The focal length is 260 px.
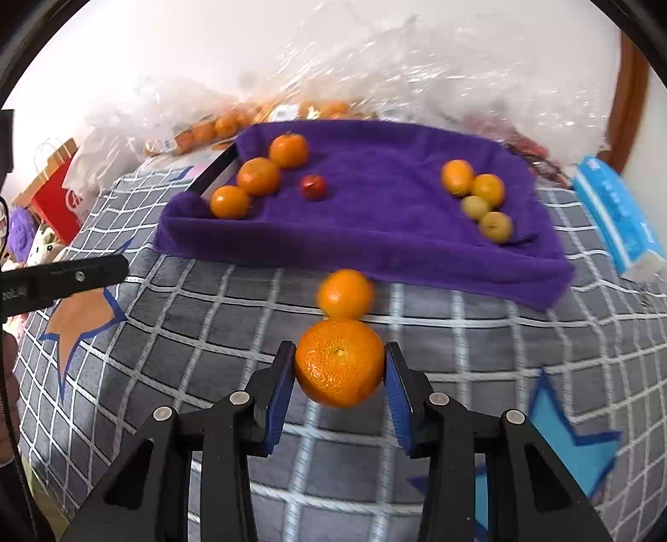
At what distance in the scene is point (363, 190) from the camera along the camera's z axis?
0.238 metres

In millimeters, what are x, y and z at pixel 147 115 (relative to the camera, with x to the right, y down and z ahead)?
(-292, -247, 278)

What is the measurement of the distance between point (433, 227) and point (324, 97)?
285mm

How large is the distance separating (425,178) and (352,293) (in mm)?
160

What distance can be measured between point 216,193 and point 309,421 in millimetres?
194

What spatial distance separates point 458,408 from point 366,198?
0.195 meters

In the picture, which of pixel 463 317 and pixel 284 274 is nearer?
pixel 463 317

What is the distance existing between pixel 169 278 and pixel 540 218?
0.318m

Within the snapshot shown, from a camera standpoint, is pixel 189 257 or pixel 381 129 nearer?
pixel 189 257

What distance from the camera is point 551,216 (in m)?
0.210

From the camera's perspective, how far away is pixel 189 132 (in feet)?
1.128

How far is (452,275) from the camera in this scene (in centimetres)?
15.7

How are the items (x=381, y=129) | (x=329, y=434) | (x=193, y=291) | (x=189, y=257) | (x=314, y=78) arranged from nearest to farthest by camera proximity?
(x=329, y=434) < (x=193, y=291) < (x=189, y=257) < (x=381, y=129) < (x=314, y=78)

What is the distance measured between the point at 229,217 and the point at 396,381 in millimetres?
192

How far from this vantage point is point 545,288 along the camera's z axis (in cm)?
13.8

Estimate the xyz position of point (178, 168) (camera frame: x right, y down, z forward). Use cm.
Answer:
(-23.4, -15.7, 32.5)

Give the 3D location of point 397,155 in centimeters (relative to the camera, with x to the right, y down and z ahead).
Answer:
(7.2, -13.3, 27.3)

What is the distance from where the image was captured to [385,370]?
4.04 inches

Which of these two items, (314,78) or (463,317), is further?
(314,78)

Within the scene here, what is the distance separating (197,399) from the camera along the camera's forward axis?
0.423 feet

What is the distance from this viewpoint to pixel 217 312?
171mm

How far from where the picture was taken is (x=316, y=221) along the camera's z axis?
214mm

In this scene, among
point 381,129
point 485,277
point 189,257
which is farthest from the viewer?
point 381,129
